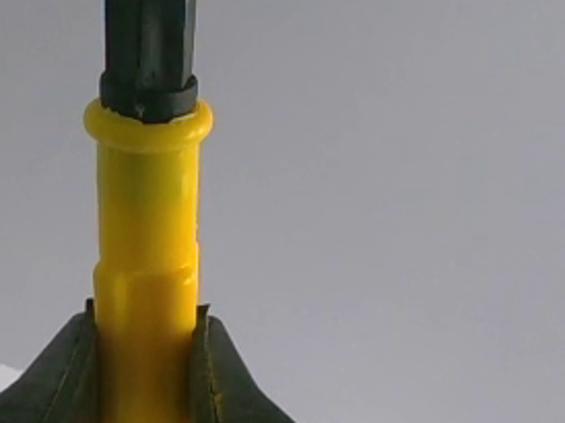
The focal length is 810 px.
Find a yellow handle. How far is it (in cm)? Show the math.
Position in the image: (147, 273)
Opposite edges: (95, 308), (196, 308)
Size in pixels = 196 - 95 = 101 px
Physical size: about 1.6 cm
Distance = focal length * physical size / size in pixels = 810 * 1.6 / 101 = 12.8 cm
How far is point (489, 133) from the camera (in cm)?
71.5
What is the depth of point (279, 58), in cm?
69.0
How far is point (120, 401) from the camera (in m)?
0.134
